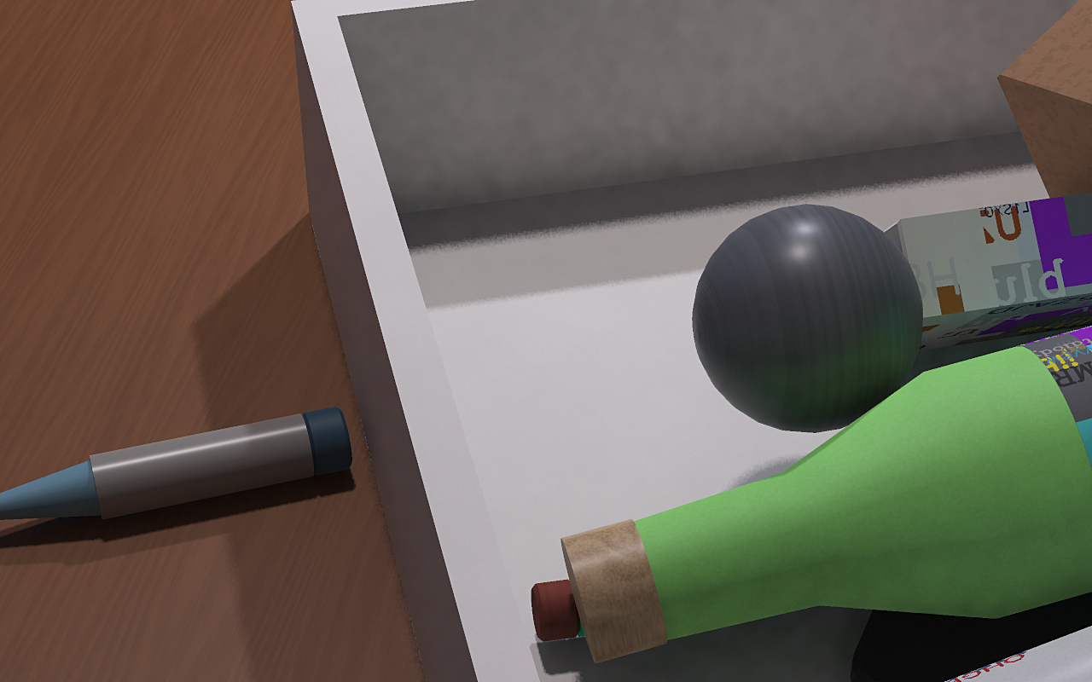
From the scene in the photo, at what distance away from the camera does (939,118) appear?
0.690 meters

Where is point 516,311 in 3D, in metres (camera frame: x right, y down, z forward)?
(-0.009, -0.009, 0.627)

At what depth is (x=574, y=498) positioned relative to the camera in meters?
0.564

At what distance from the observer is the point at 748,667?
518mm

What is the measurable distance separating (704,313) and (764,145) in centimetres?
17.1

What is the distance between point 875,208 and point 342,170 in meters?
0.191

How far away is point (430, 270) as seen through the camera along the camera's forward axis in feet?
2.108

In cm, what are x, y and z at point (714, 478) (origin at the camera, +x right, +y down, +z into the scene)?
(4.5, 3.7, 57.0)

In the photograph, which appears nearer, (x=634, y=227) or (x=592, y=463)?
(x=592, y=463)

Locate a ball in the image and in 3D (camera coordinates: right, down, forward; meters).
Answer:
(807,318), at (0.061, -0.005, 0.505)

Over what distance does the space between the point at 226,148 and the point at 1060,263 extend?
28.4 centimetres

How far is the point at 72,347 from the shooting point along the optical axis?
0.619m

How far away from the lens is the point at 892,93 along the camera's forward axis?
0.680 m

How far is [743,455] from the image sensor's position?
57.7cm

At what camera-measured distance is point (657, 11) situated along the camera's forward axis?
64.1 centimetres

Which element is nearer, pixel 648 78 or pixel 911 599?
pixel 911 599

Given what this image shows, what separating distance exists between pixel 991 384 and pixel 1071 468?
0.027 m

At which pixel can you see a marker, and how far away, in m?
[188, 469], 0.557 m

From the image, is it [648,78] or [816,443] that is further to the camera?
[648,78]
